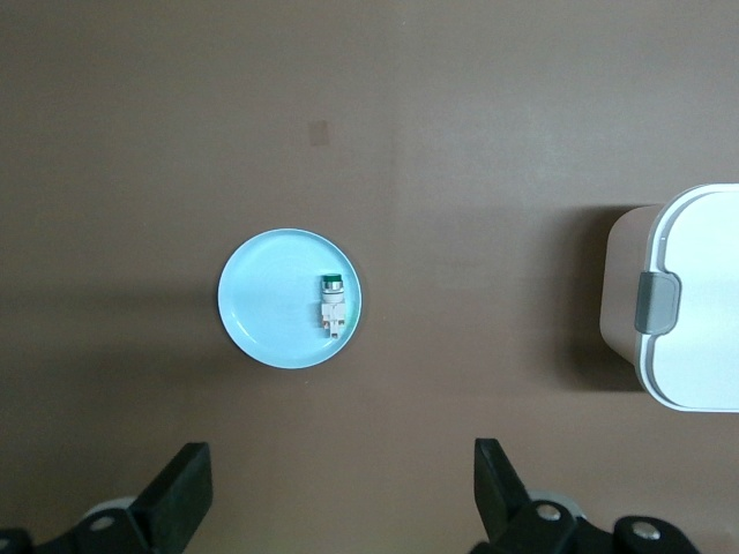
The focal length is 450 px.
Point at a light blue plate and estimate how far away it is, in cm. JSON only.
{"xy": [270, 277], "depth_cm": 58.7}
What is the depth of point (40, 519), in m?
0.64
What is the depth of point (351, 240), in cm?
58.7
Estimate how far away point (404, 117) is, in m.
0.56
